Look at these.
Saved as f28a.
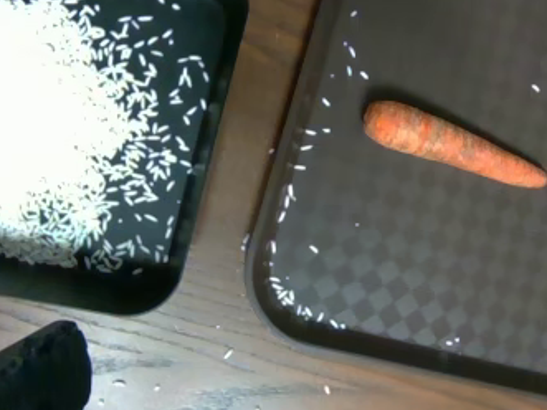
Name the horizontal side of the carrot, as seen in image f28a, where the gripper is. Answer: left
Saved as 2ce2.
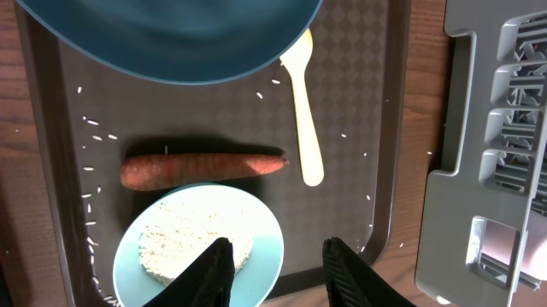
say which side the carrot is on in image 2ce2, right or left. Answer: left
